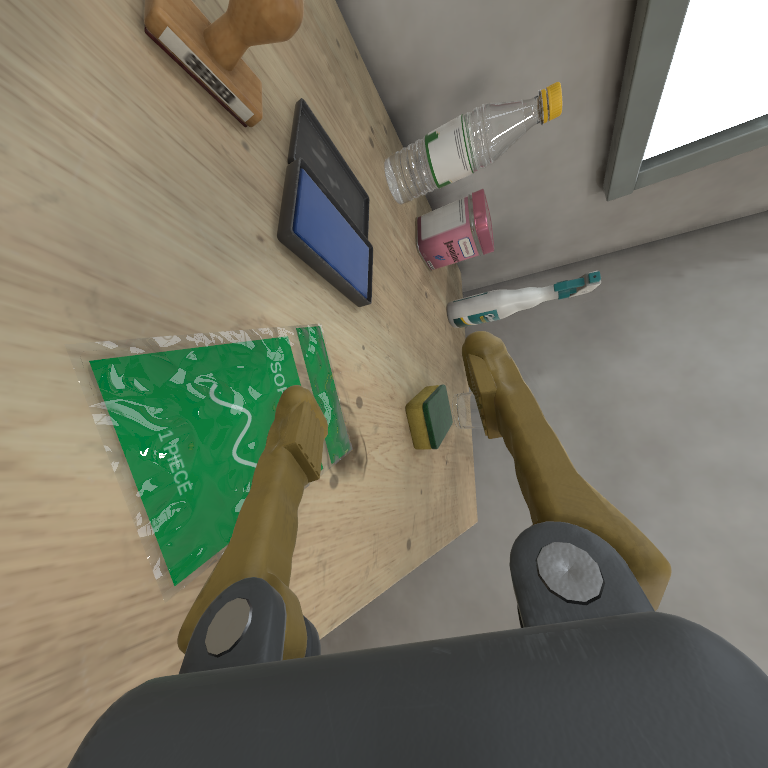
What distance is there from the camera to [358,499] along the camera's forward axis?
10.28 inches

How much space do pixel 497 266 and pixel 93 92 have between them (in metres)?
0.82

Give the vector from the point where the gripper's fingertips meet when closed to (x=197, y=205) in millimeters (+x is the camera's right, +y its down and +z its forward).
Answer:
(-107, -102, 26)

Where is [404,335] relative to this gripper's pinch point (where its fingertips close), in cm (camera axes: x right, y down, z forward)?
(2.6, -6.9, 26.5)

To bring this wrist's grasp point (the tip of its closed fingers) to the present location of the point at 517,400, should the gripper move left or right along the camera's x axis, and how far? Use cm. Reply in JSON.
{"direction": "right", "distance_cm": 3.8}

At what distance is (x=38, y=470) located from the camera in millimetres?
100

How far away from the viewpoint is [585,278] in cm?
50.1

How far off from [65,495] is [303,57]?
1.261 ft

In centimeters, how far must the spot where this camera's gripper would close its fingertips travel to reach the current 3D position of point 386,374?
20.3

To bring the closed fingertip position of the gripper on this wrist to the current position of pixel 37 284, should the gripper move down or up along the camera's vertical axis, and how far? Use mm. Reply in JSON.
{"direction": "up", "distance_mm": 38}

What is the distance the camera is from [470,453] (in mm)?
655

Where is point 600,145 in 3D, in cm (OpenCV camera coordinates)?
(37.0, -40.8, 49.1)

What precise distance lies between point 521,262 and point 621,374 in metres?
0.37

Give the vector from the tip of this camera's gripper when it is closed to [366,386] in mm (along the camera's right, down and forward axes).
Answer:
(-21, 1, 161)

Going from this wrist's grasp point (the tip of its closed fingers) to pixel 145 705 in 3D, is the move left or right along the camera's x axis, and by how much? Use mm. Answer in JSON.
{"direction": "left", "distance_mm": 36}

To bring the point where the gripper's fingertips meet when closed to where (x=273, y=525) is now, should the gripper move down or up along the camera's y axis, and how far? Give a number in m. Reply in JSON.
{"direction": "down", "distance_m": 0.039}

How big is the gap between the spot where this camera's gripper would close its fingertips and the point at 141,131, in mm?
175

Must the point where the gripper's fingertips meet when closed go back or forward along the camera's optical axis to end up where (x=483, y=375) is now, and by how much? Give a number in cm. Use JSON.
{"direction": "back", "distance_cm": 3.4}

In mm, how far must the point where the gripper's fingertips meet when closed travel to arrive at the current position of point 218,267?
126

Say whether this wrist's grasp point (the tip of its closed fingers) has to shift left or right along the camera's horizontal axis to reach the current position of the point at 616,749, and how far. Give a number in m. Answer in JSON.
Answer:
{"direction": "right", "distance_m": 0.018}
